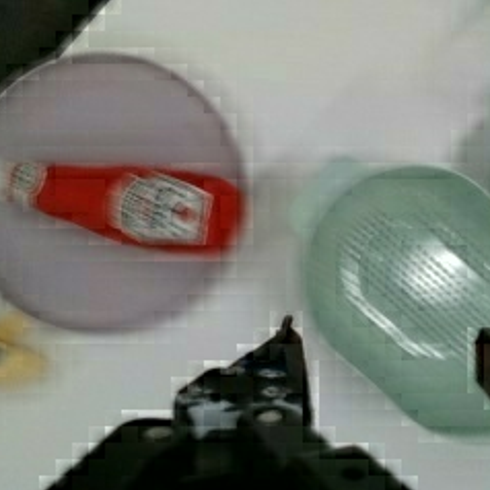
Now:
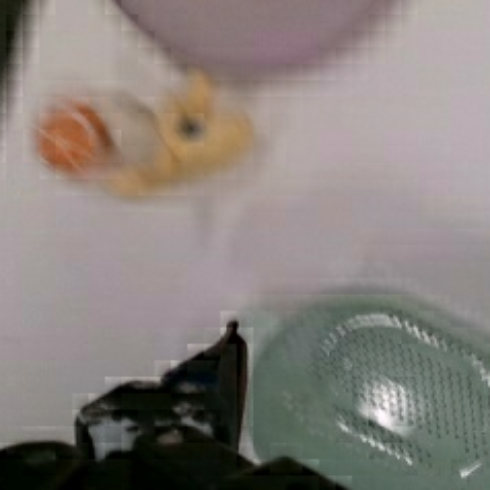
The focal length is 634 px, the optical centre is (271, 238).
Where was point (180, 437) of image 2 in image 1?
on the gripper
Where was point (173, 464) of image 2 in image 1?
on the gripper
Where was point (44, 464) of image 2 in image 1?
on the gripper
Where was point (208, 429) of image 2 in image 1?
on the gripper
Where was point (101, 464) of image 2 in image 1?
on the gripper
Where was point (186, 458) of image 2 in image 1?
on the gripper
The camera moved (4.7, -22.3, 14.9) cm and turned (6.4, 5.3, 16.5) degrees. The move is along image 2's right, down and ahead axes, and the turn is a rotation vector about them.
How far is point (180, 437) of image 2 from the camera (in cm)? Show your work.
In image 1: it moves with the camera, so can't triangulate
Depth by eye ≈ 10.1 cm
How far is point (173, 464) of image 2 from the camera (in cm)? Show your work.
In image 1: it moves with the camera, so can't triangulate
Depth by eye ≈ 9.6 cm
